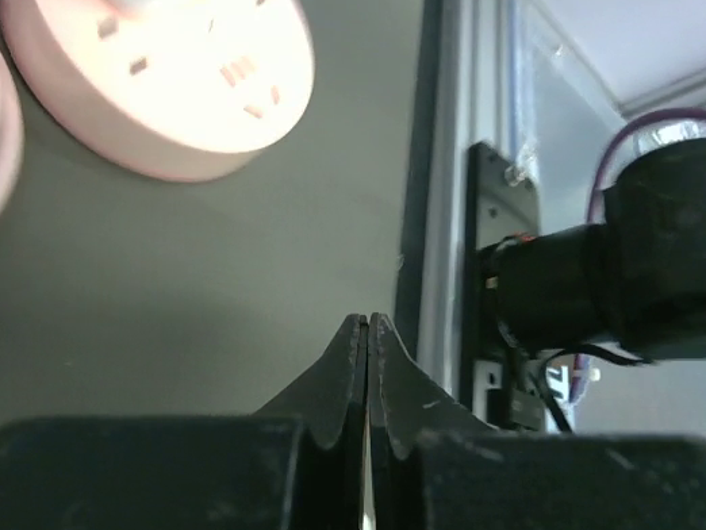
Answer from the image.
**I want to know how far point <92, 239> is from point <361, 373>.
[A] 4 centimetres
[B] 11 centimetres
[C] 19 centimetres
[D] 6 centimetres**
B

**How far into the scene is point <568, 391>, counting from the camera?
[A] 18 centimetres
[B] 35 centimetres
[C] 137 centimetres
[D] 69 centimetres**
B

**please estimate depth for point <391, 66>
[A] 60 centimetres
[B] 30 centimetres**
B

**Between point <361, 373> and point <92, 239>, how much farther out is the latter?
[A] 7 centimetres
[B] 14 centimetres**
A

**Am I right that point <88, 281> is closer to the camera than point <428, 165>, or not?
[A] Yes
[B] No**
A

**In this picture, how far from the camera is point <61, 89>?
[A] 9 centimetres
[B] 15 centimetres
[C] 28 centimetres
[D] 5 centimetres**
B

